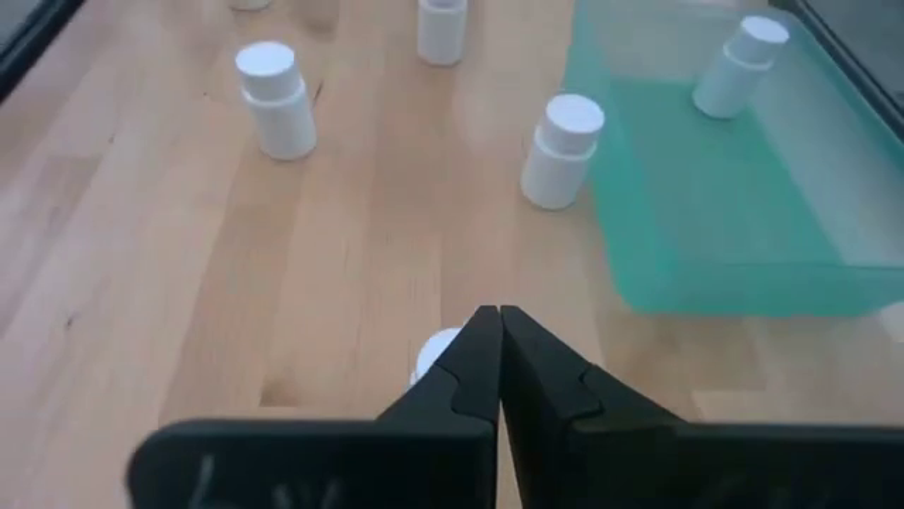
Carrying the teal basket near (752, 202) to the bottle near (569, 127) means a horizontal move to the left in the frame.
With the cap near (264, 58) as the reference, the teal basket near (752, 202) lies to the right in the picture.
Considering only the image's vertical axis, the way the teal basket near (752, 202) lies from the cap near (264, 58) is down.
